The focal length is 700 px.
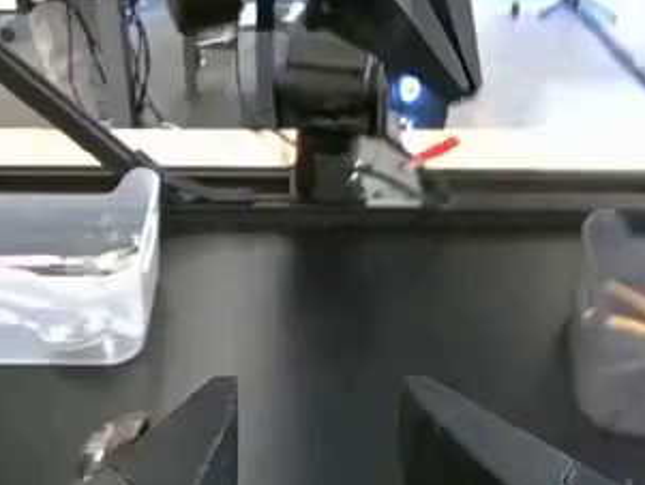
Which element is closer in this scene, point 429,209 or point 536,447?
point 536,447

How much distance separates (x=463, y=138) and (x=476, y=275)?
0.214 meters

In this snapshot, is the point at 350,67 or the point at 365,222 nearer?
the point at 350,67

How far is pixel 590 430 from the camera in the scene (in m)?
0.442

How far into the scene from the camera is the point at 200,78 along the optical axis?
2.880 meters

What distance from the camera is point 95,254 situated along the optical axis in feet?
1.799

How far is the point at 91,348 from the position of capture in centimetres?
45.8

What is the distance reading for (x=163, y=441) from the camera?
0.255 feet

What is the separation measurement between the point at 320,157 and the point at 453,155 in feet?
0.546

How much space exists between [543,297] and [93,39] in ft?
4.566

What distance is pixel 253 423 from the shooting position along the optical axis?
1.414 ft

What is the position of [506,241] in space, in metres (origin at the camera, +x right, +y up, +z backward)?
(0.156, 0.000, -0.613)

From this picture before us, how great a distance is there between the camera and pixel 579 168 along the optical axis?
0.688 m

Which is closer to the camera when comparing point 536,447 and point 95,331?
point 536,447

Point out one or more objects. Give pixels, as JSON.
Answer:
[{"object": "clear bin", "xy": [7, 269]}]

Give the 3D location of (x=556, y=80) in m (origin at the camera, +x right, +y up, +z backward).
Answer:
(0.980, 0.679, -3.090)

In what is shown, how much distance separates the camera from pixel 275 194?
0.640 meters

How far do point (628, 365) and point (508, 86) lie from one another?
2.773 m
